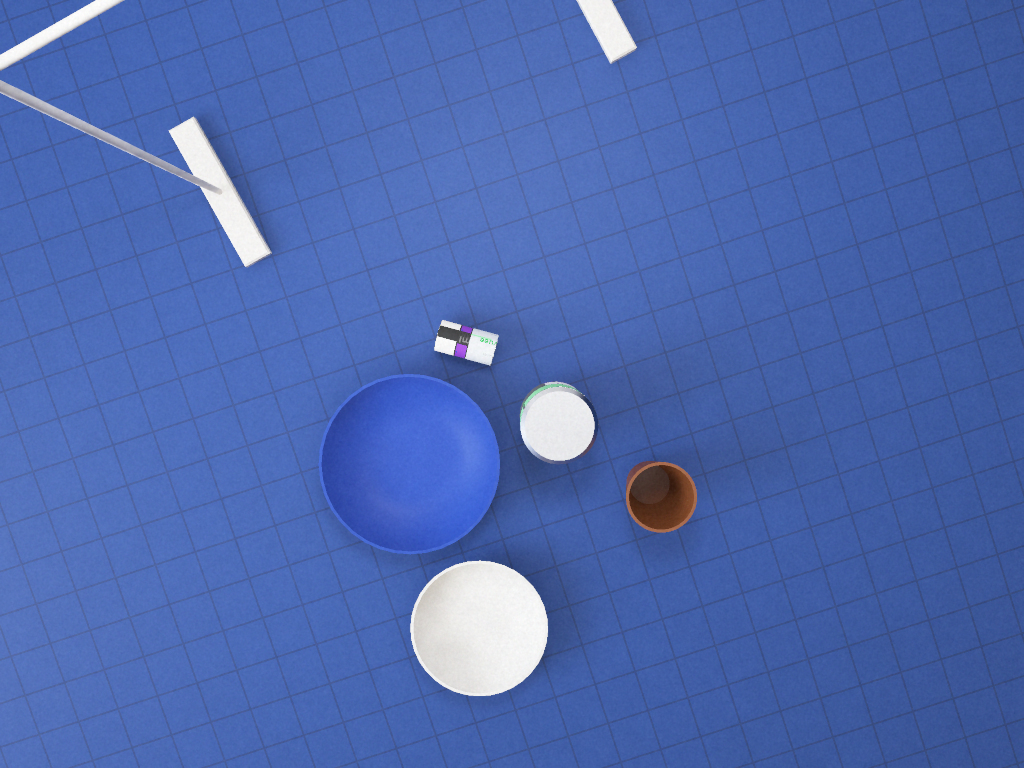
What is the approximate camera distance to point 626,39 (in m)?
0.973

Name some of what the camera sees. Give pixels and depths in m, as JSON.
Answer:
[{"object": "bowl", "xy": [409, 464], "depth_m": 1.004}, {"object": "can", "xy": [558, 423], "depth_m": 0.896}]

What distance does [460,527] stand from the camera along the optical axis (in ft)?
3.224

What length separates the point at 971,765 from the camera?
3.365 ft

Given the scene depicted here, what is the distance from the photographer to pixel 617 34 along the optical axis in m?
0.973

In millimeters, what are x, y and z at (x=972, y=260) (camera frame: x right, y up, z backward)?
(484, 130, -996)

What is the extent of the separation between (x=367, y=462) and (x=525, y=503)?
173 mm

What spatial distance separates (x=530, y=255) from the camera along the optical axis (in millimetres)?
997

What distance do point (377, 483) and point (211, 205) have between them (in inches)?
13.27

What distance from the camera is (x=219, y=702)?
1.023m

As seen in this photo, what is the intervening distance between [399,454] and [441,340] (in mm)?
133

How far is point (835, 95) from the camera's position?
0.987m

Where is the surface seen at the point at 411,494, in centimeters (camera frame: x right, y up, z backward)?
(-10.7, -11.7, -100.6)

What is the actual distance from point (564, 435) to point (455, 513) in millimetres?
171

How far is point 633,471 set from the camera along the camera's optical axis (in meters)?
0.964
